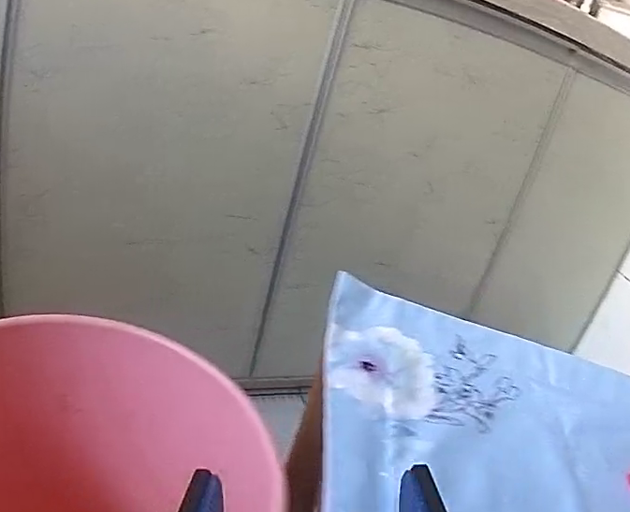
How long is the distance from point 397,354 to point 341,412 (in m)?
0.081

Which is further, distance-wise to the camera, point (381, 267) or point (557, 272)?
point (557, 272)

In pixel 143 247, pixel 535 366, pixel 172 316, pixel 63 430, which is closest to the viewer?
pixel 63 430

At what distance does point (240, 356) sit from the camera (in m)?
0.915

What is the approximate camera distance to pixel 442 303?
1008 millimetres

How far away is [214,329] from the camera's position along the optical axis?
868 millimetres

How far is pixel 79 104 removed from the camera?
0.628 m

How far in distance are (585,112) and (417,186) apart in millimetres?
337

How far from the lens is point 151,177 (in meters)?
0.708

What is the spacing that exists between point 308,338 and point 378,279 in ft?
0.496

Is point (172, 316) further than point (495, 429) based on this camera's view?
Yes

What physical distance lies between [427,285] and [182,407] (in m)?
0.706

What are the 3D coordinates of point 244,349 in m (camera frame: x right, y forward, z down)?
(-0.112, 0.910, 0.148)

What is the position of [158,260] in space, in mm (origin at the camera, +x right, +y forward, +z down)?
(-214, 774, 3)

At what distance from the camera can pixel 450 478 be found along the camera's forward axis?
301 millimetres

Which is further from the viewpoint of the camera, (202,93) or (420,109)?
(420,109)

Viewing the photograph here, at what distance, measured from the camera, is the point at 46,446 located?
0.338 meters

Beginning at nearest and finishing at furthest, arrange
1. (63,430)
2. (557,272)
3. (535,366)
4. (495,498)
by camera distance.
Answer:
(495,498)
(63,430)
(535,366)
(557,272)

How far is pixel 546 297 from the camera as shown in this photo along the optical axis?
3.626 ft

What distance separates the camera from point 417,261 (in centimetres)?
93.7

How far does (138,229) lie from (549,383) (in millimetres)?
546

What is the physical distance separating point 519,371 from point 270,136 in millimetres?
462

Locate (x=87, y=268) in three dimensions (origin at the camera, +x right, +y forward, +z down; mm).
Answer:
(-306, 739, 10)
